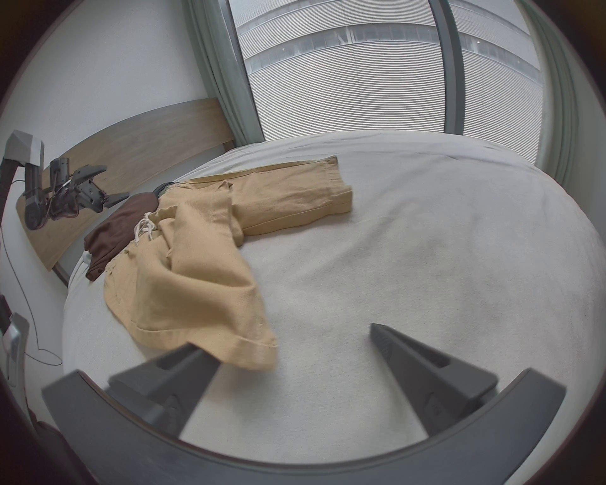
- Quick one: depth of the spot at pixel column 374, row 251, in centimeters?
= 13.4
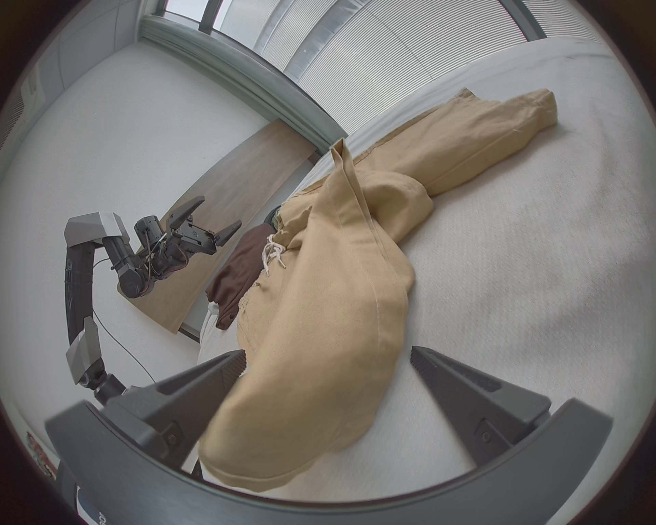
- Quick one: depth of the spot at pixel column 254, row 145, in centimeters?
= 97.8
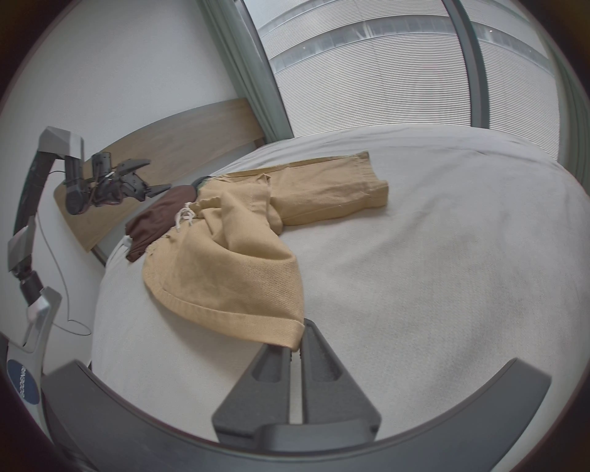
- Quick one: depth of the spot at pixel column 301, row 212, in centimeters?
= 19.6
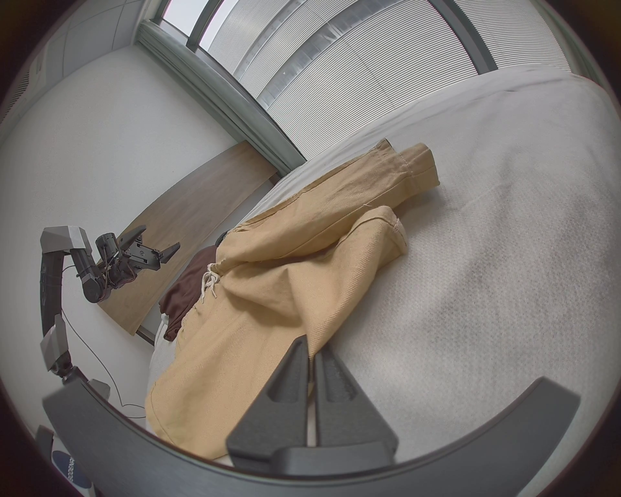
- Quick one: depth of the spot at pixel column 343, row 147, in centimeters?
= 53.9
